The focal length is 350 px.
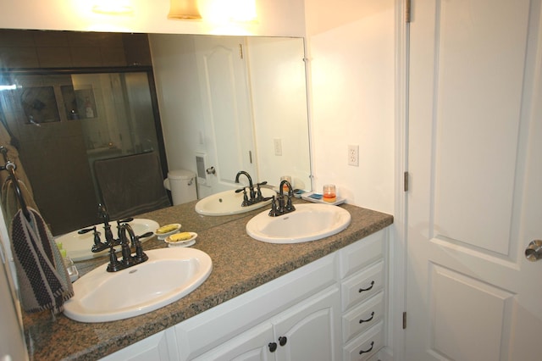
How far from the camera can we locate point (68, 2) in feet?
4.50

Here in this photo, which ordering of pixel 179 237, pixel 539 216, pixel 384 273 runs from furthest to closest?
1. pixel 384 273
2. pixel 179 237
3. pixel 539 216

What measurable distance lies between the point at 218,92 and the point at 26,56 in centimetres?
86

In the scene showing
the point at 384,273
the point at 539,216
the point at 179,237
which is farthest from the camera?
the point at 384,273

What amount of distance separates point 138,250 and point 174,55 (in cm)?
91

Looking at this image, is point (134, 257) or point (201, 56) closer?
point (134, 257)

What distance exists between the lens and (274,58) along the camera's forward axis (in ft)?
6.74

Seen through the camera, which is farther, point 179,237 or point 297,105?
point 297,105

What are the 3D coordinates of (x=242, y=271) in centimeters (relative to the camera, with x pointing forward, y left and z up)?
(136, 11, -35)

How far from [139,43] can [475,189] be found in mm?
1577

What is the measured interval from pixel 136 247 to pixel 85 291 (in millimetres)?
246

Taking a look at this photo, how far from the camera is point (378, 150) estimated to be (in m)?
1.81

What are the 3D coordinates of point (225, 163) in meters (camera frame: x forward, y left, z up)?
(1.98, 0.25, 0.10)

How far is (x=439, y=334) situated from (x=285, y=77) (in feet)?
5.28

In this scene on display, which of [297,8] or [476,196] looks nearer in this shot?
[476,196]

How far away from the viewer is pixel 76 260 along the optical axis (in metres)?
1.48

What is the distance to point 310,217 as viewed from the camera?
1975mm

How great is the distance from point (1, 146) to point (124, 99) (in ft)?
1.60

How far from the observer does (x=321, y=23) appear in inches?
76.4

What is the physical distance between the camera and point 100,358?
1010 millimetres

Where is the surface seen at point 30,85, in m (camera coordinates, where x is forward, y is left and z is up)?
(1.33, 0.90, 0.36)

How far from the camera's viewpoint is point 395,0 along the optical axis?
1.56 metres

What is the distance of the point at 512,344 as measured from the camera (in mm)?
1498
